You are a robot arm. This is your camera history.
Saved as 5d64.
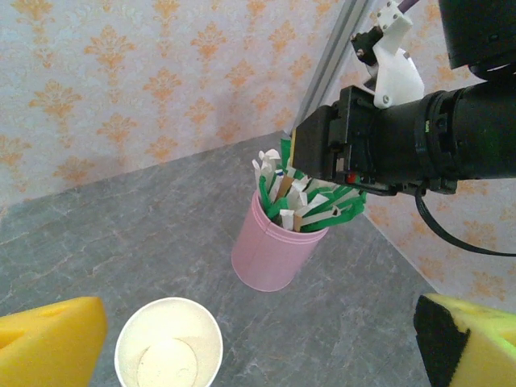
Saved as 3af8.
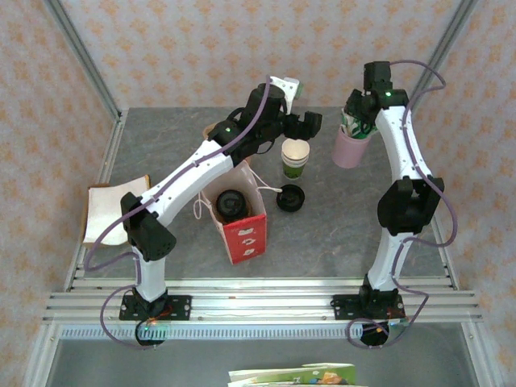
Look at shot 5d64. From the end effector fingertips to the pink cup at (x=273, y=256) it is 31 cm.
